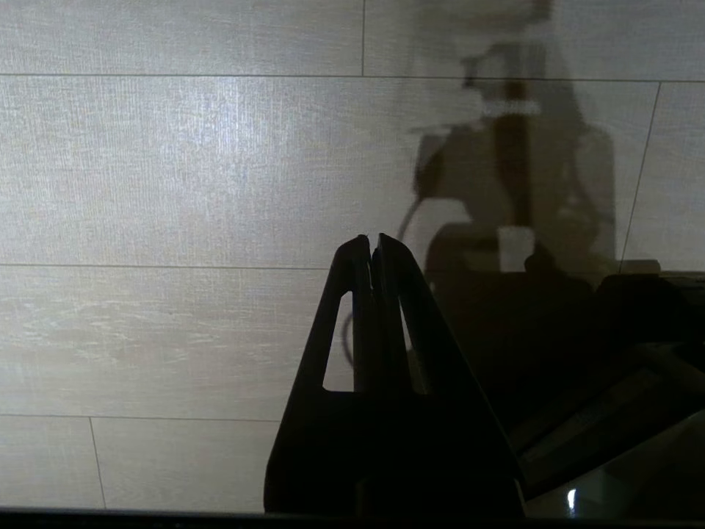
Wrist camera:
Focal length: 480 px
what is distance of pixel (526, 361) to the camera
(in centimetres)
Looks like 56.1 cm.
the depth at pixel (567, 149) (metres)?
Maybe 0.489 m.
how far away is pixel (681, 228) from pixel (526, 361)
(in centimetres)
21.2 cm
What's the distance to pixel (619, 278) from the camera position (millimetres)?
It's roughly 533 mm from the lens.
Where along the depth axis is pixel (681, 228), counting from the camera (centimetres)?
The camera is 51.7 cm from pixel (681, 228).
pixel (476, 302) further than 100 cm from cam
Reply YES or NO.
NO
